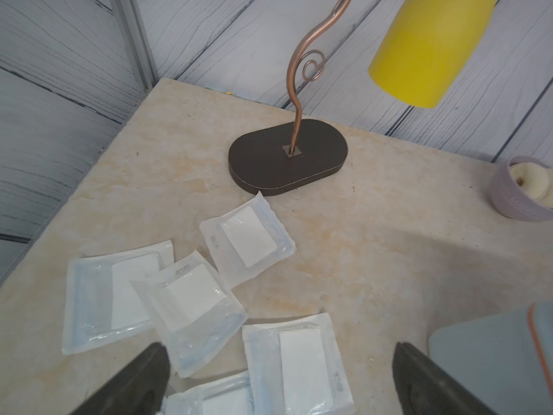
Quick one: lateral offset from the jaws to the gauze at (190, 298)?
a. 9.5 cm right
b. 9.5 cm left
b
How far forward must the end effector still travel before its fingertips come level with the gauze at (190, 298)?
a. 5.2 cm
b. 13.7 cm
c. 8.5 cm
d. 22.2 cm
b
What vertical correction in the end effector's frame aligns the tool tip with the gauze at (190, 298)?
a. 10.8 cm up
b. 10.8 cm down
b
